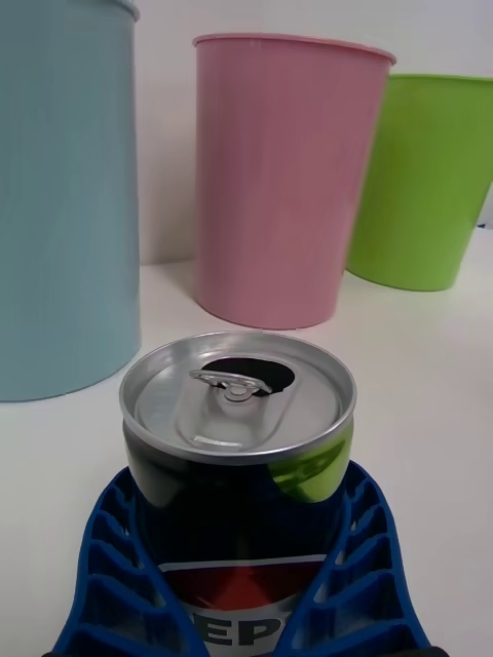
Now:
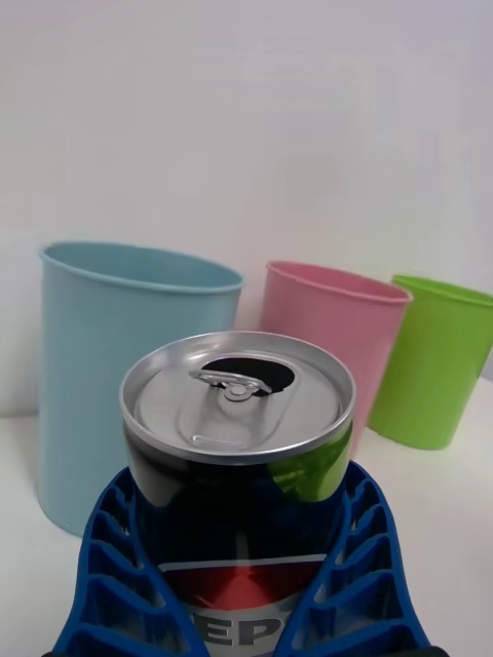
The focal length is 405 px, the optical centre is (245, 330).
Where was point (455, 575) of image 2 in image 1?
[461, 402]
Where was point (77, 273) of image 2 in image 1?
out of view
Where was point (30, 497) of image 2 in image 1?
out of view
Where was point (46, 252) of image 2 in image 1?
out of view
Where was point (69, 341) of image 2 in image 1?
out of view
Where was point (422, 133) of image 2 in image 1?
out of view
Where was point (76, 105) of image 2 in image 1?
out of view
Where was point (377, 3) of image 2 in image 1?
out of view
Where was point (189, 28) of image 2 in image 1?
out of view
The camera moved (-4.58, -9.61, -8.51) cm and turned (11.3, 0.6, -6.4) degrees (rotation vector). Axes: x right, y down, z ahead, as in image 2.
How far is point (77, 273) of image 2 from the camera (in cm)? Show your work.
In image 1: out of view, so can't triangulate
Depth ≈ 26.2 cm
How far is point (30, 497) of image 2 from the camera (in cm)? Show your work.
In image 1: out of view, so can't triangulate
Depth ≈ 36.3 cm
